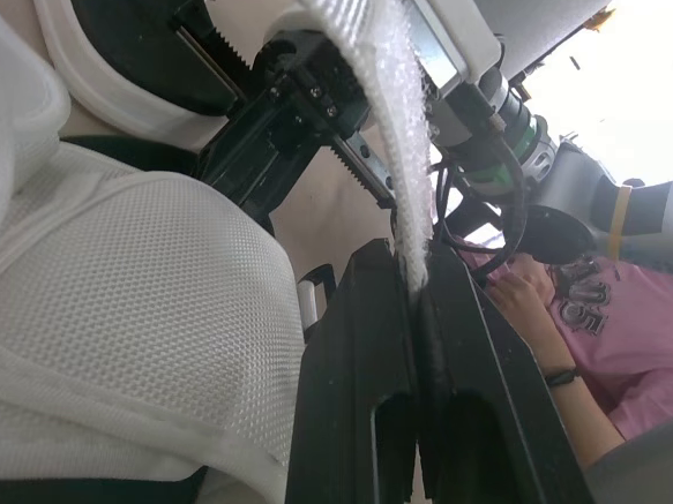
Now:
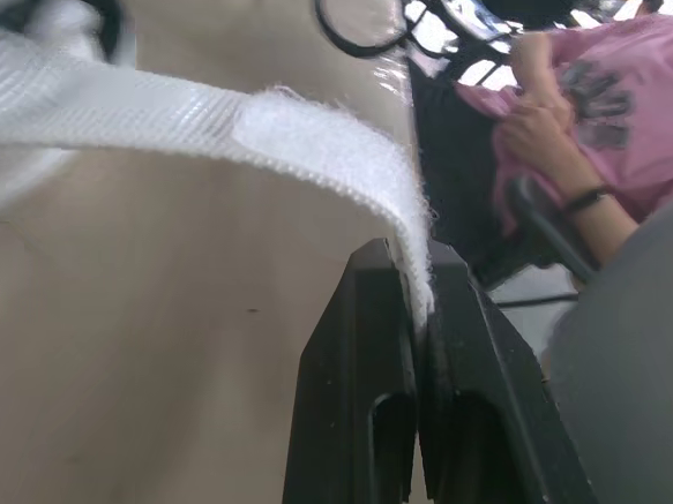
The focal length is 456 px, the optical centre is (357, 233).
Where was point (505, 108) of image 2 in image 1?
[495, 274]
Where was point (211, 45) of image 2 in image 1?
[306, 240]
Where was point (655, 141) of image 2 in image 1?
[625, 334]
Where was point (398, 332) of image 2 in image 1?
on the gripper
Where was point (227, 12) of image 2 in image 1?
[318, 209]
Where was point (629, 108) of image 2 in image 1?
[605, 300]
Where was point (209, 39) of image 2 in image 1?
[305, 235]
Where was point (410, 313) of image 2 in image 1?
on the gripper
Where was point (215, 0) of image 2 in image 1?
[311, 198]
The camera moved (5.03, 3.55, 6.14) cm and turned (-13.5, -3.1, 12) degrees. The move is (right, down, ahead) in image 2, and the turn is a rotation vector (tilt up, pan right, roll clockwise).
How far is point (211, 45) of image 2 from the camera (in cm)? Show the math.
Same point in image 1: (306, 240)
Lens distortion: small
Without the rotation = (306, 240) rotated by (13.5, 3.1, -12) degrees = (321, 140)
Disparity in x = 321 − 211 = 110 px
Pixels from centre = 321 − 357 = -36 px
Depth = (focal length × move right − pixels from centre × move ahead) ÷ disparity = (456 × 5.03 − (-36) × 6.14) ÷ 110 = (2293.68 − (-221.04)) ÷ 110 = 2514.72 ÷ 110 = 22.9 cm
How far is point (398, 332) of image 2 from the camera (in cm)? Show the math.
Same point in image 1: it moves with the camera, so can't triangulate
Depth ≈ 6.3 cm
